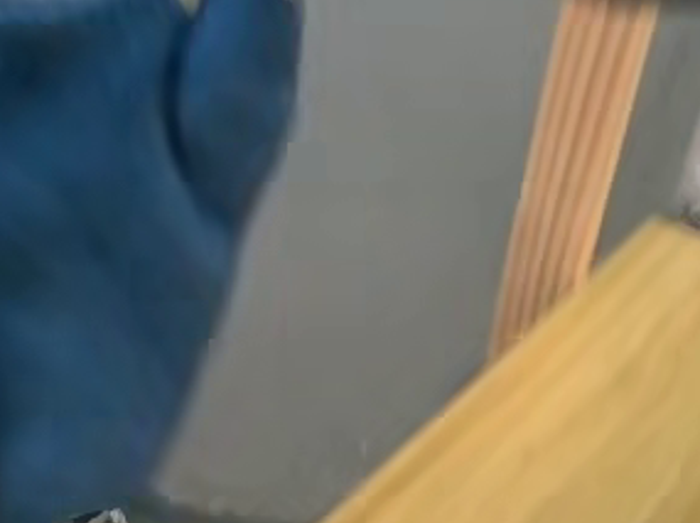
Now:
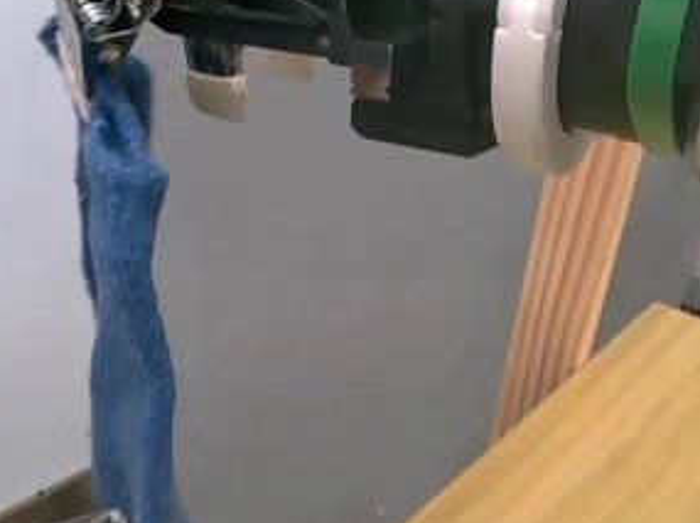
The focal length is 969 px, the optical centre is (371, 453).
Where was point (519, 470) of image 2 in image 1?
[522, 388]
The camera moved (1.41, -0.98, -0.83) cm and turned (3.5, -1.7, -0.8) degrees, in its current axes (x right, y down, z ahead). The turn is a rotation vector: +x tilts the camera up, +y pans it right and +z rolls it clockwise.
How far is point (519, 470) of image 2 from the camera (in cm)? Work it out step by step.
In image 1: (522, 388)
Lens distortion: small
With the camera's turn undone = (522, 388) rotated by (-3.5, 1.7, 0.8) degrees = (552, 449)
Disparity in x = 552 - 519 = 33 px
Pixels from centre = 552 - 371 = 181 px
Depth = (focal length * move right - pixels from centre * move ahead) / disparity = (969 * 1.41 - 181 * (-0.83)) / 33 = (1366.29 - (-150.23)) / 33 = 1516.52 / 33 = 46.0 cm
